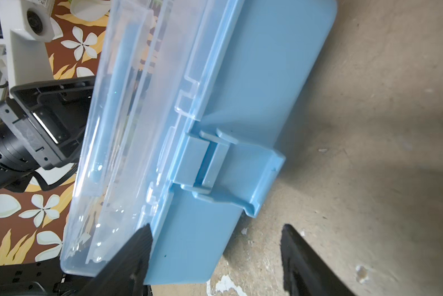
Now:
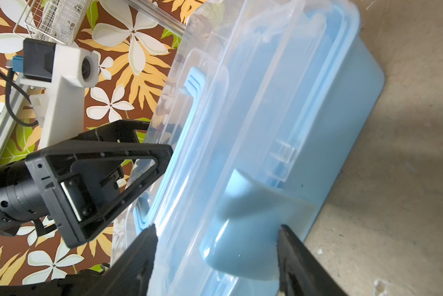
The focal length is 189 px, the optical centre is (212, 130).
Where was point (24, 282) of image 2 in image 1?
[36, 259]
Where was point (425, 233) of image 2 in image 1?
[415, 217]
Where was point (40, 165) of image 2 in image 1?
moved
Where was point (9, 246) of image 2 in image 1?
[17, 228]
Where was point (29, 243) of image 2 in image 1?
[35, 225]
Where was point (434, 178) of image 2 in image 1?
[432, 155]
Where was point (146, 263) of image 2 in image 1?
on the gripper
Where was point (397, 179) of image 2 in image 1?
[389, 157]
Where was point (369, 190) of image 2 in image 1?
[356, 168]
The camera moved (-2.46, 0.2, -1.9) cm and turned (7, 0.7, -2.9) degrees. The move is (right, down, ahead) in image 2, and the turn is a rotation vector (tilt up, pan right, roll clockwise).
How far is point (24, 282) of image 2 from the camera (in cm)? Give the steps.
Match in image 1: (36, 259)
Lens distortion: small, but non-square pixels can throw off triangulation
Estimated depth ≈ 56.8 cm
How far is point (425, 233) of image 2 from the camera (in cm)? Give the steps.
Match in image 1: (415, 217)
Lens distortion: small, but non-square pixels can throw off triangulation
Estimated depth ≈ 10.9 cm
